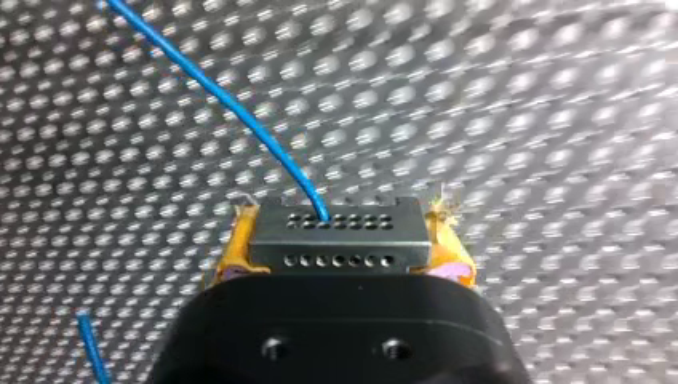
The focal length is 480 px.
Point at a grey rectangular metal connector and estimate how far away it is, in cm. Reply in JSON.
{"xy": [373, 240], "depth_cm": 11.5}
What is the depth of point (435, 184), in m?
0.273
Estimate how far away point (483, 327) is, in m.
0.077
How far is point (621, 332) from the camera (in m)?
0.278
